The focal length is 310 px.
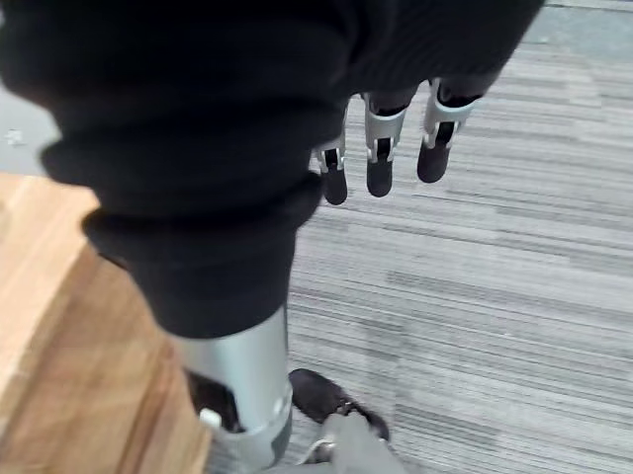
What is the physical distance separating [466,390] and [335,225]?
43.0 cm

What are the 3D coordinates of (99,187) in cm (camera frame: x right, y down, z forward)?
(-3.6, -1.2, 5.6)

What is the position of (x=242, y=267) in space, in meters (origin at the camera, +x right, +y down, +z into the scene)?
(-0.013, 0.003, 0.067)

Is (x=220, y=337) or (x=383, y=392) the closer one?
(x=220, y=337)

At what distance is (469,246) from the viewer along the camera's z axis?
2.269 feet

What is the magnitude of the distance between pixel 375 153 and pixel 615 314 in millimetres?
706

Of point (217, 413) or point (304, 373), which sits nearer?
point (217, 413)

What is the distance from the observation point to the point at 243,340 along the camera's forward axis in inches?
3.11

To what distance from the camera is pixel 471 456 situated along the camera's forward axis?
51.2 cm

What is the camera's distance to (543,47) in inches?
39.77

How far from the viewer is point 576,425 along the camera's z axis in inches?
20.19

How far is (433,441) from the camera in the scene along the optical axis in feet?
1.731

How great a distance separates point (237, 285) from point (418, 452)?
1.963ft

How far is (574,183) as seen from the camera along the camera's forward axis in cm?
74.2

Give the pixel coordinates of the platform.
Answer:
[49,337]

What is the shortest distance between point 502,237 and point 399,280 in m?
0.255

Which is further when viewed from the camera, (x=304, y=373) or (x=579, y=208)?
(x=579, y=208)

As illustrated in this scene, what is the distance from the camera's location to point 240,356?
81 mm
